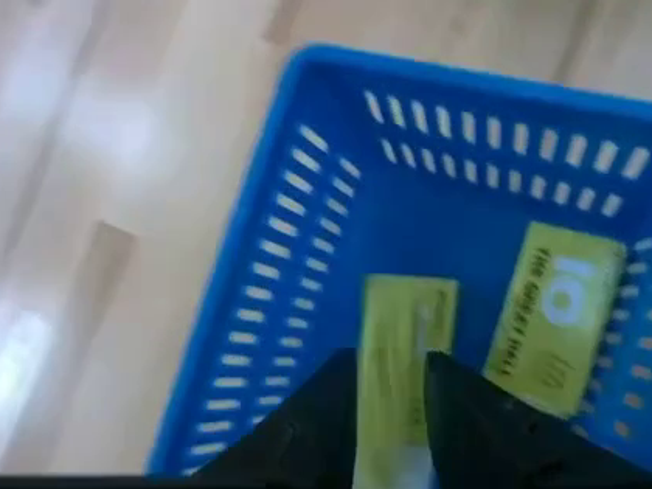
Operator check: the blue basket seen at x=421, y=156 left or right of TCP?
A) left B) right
B
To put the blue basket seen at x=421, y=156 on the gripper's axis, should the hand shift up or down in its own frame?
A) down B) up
B
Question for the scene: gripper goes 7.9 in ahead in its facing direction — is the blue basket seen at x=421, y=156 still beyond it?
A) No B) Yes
A
